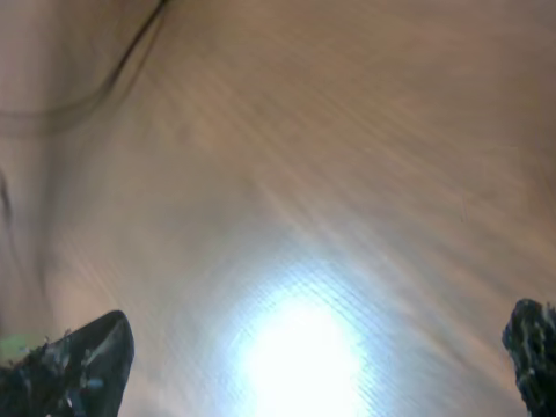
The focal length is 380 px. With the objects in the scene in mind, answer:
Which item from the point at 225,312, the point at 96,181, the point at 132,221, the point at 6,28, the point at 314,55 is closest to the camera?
the point at 314,55

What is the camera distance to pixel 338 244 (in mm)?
258

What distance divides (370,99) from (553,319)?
0.20 metres

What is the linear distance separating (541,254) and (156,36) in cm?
35.8

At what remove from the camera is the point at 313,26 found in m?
0.28

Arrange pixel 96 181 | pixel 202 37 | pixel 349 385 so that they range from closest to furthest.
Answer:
pixel 349 385
pixel 202 37
pixel 96 181

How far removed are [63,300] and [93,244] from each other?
0.07 meters

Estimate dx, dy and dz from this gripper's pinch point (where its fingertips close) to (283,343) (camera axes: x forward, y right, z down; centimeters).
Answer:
(18.1, -0.4, 6.4)

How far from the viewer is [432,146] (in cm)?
23.0

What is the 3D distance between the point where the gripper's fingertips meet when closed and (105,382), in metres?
0.05

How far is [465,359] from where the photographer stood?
215 millimetres

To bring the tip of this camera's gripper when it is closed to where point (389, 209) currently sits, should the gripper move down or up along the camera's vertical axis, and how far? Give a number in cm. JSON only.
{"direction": "up", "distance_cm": 3.4}

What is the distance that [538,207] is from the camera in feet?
0.66

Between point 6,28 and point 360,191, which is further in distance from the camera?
point 6,28

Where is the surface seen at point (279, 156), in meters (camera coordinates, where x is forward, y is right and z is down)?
(0.286, 0.002, -0.039)

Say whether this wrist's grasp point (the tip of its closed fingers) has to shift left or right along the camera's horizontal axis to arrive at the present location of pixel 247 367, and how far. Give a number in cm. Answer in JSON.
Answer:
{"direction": "left", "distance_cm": 3.1}

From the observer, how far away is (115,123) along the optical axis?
381 millimetres

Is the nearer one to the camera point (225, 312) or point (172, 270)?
point (225, 312)

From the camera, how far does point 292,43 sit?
0.936ft

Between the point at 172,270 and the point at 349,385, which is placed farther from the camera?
the point at 172,270

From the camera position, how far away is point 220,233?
30.9 cm

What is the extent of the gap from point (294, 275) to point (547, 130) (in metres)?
0.18

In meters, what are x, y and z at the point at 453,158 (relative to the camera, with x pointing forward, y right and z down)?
(0.224, 0.109, -0.031)

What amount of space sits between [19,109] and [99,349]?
1.610 feet

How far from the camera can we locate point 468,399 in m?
0.21

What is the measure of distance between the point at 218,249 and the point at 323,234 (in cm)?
9.3

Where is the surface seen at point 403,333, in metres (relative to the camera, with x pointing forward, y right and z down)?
(0.233, 0.080, 0.079)
